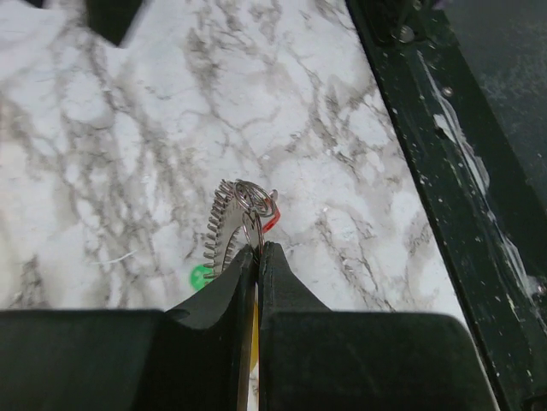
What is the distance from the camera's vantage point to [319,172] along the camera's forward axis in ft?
1.155

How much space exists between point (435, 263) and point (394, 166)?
0.358 ft

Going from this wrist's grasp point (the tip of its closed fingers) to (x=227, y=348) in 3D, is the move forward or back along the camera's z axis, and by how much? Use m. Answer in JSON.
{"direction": "back", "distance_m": 0.097}

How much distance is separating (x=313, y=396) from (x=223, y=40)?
442 mm

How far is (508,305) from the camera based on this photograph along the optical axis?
0.320 metres

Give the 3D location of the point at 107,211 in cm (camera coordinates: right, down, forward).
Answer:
(-16.1, 0.1, 31.7)

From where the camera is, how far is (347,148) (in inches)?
14.41

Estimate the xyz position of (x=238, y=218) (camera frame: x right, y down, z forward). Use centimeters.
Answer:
(-2.0, 0.4, 17.3)

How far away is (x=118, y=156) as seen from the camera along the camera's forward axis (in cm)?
33.8

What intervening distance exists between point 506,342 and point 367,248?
152mm

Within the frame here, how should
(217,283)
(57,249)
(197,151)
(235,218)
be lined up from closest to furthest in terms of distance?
1. (217,283)
2. (235,218)
3. (57,249)
4. (197,151)

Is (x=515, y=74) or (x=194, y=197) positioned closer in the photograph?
(x=194, y=197)

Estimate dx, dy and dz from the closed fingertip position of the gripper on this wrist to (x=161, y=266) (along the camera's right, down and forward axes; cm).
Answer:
(-9.7, 3.3, 15.4)

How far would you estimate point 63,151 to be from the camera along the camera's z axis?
334 mm

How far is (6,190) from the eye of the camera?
12.38 inches

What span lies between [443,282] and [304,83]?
0.863 ft

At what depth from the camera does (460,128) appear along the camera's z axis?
0.387 metres

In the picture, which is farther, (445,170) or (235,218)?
(445,170)

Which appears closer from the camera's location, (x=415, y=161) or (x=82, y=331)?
(x=82, y=331)

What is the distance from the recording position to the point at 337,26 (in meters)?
0.431

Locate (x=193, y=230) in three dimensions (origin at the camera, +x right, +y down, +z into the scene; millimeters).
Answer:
(-79, 20, 317)

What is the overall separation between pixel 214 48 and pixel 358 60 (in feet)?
0.579

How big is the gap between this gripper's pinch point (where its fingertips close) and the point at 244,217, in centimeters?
1.9

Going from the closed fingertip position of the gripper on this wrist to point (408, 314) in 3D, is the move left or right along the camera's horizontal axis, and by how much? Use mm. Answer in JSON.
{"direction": "right", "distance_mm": 20}

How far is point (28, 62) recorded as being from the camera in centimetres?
36.8

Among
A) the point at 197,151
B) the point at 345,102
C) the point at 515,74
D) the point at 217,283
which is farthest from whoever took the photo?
the point at 515,74

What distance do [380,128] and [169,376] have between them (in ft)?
1.260
